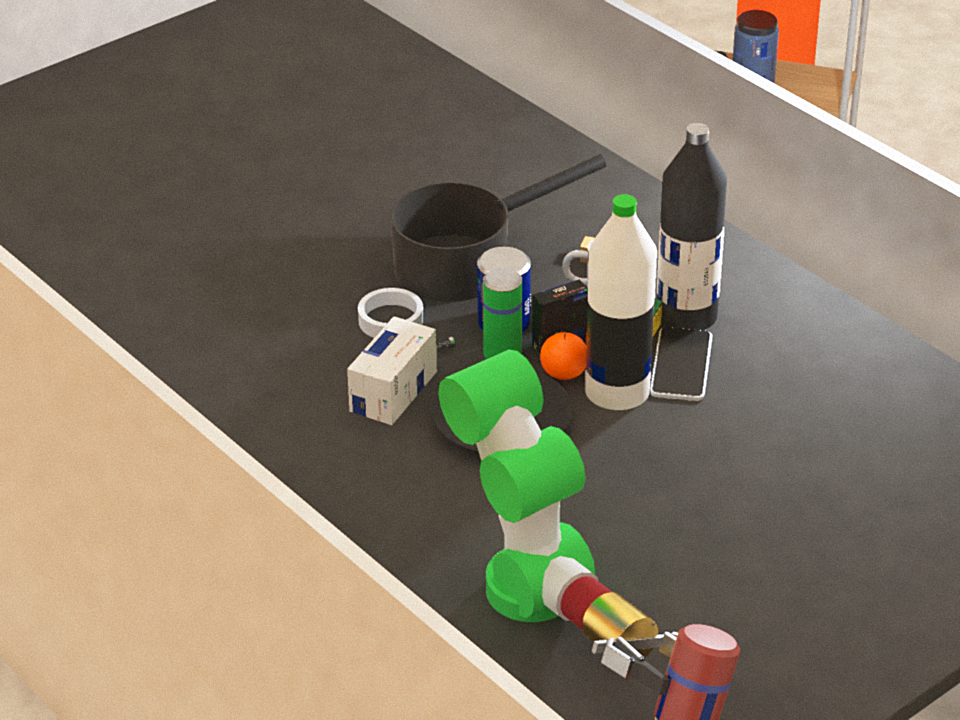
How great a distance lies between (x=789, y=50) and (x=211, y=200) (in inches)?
64.36

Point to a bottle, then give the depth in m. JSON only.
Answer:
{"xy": [620, 310], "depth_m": 3.034}

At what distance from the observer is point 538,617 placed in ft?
9.215

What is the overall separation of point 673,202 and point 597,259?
0.654ft

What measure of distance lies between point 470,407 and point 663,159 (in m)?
1.126

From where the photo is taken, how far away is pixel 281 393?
10.402ft

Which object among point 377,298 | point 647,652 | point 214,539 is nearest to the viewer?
point 647,652

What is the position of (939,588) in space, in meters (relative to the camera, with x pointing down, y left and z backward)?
(0.282, -0.567, -2.860)

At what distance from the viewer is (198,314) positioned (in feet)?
10.871

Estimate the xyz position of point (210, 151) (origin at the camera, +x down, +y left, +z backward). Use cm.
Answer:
(-32.8, 42.4, -365.0)

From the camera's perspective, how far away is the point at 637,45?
365.5 cm

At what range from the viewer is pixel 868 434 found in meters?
3.094

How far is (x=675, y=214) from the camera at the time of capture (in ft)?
10.365

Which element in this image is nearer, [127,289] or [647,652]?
[647,652]

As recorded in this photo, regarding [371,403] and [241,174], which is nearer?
[371,403]

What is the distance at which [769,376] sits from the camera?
10.476 feet

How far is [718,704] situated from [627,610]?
16.7 centimetres

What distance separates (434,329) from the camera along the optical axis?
3.158m

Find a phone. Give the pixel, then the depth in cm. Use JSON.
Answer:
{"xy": [681, 364], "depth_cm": 320.2}
